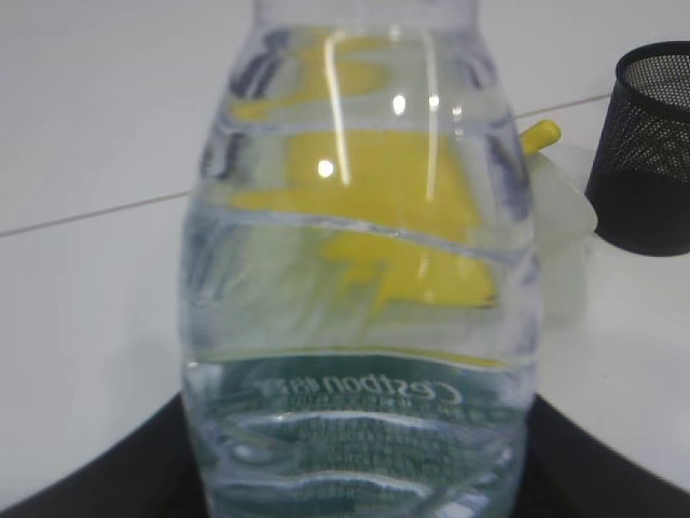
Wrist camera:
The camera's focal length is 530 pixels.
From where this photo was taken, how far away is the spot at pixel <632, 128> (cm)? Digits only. 29.8
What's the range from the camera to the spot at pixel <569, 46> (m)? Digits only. 0.550
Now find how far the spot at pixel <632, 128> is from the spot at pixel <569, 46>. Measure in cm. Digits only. 29.6
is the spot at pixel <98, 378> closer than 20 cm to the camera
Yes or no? No
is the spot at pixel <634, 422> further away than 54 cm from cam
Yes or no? No
